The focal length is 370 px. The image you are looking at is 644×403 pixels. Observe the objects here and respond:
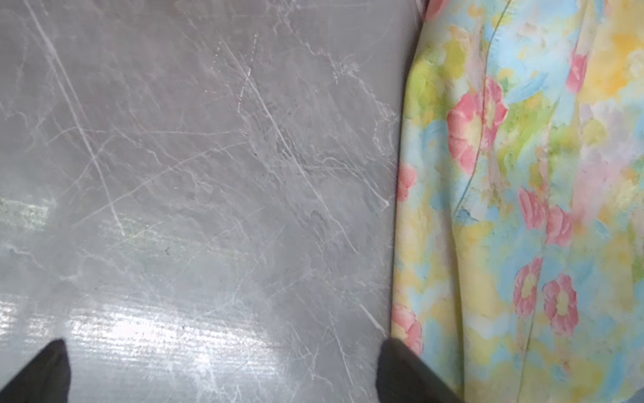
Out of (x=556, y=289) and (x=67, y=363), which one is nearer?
(x=67, y=363)

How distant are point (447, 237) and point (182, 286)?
0.612ft

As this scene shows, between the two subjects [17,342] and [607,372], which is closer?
[17,342]

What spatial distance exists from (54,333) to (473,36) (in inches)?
11.07

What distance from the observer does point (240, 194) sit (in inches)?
8.26

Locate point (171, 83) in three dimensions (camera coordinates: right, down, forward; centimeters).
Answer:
(-7.6, -5.6, 17.4)

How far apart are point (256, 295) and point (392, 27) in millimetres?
176

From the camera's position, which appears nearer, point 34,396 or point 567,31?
point 34,396

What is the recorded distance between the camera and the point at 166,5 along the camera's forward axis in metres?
0.163

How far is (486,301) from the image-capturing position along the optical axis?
29.7 cm

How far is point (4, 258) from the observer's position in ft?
0.497

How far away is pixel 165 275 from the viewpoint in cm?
19.8

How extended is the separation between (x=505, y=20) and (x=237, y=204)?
199 millimetres

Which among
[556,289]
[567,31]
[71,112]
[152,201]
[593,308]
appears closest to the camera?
[71,112]

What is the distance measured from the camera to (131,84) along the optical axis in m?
0.163

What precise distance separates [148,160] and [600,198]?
0.383 meters

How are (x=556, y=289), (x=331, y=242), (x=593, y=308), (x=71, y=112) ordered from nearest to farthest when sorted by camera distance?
(x=71, y=112) < (x=331, y=242) < (x=556, y=289) < (x=593, y=308)

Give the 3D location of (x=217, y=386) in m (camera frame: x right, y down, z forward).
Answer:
(-0.065, 0.104, 0.233)

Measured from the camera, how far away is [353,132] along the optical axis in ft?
0.800

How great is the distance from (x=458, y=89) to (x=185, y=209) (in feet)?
0.569

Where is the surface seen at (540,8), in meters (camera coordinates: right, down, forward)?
(0.134, -0.116, 0.265)

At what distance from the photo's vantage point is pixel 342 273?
265mm

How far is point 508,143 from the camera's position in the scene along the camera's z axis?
0.298m
